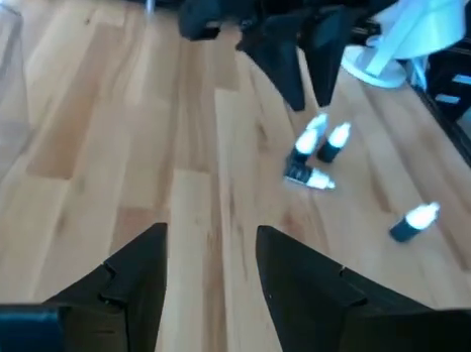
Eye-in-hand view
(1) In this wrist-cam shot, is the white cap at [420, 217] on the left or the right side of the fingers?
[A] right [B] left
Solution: [A] right
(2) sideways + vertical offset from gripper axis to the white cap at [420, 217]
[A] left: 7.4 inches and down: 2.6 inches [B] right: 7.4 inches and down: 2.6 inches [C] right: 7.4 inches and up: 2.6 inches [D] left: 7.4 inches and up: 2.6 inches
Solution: [B] right: 7.4 inches and down: 2.6 inches
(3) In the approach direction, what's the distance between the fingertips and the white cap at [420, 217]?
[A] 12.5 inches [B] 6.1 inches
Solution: [B] 6.1 inches
